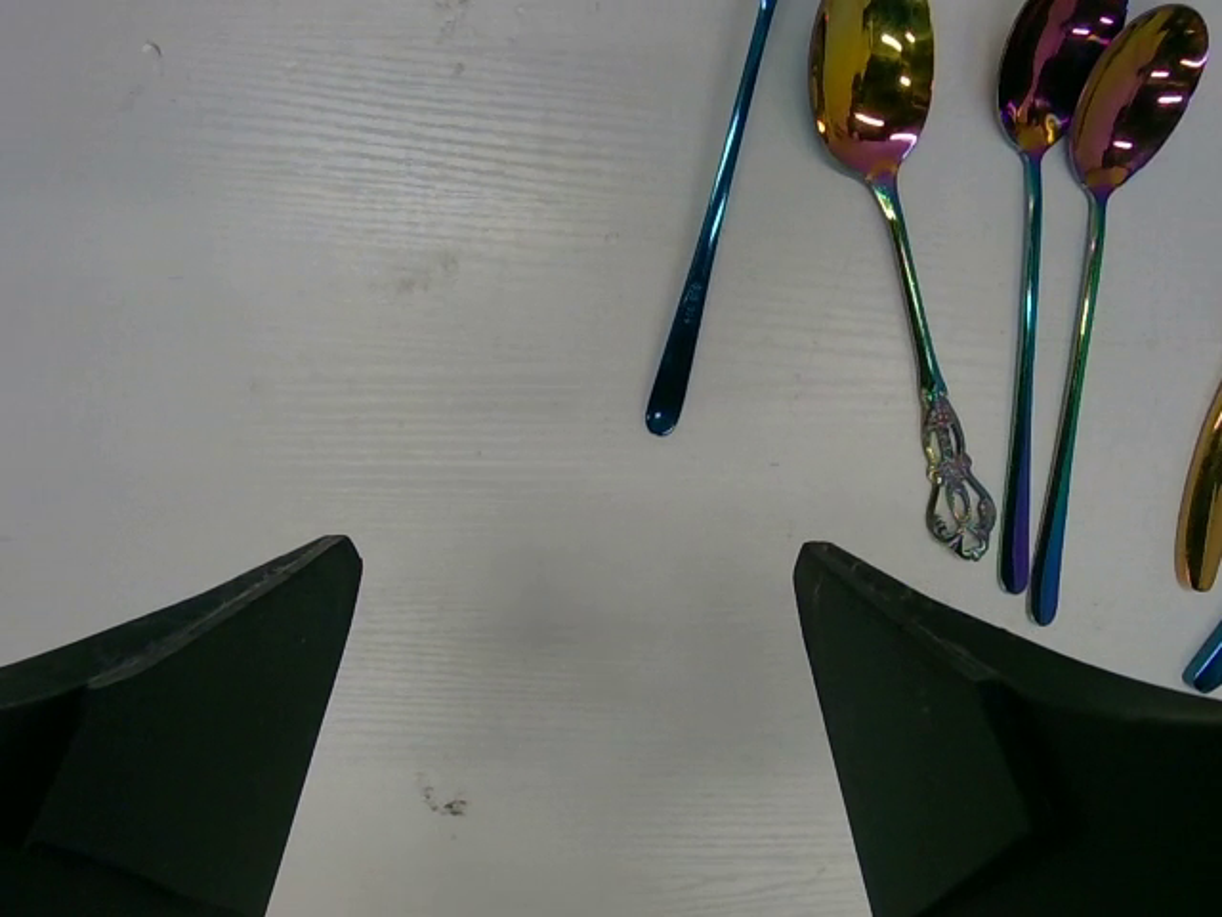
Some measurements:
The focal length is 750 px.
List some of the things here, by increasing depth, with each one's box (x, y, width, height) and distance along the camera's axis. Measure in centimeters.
1. iridescent metal spoon: [810, 0, 187, 560], 21.9 cm
2. iridescent metal spoon: [999, 0, 128, 594], 22.7 cm
3. iridescent metal spoon: [1031, 6, 178, 619], 23.1 cm
4. iridescent metal spoon: [645, 0, 132, 436], 25.4 cm
5. blue metal utensil handle: [1001, 153, 42, 441], 27.2 cm
6. blue metal utensil handle: [1029, 197, 78, 430], 27.4 cm

